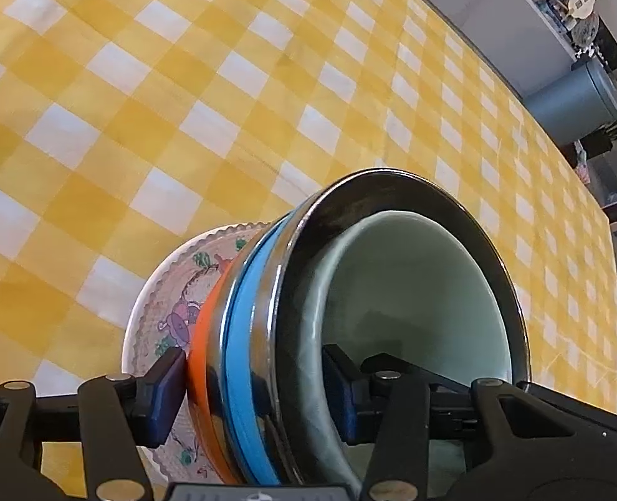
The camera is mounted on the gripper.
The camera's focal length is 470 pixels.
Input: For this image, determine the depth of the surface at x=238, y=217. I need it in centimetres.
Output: approx. 24.7 cm
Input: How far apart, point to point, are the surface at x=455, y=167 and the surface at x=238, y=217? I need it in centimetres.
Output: approx. 23.7 cm
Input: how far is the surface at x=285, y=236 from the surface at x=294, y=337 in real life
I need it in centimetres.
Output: approx. 2.6 cm
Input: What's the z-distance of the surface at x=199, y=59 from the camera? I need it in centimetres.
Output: approx. 26.5 cm
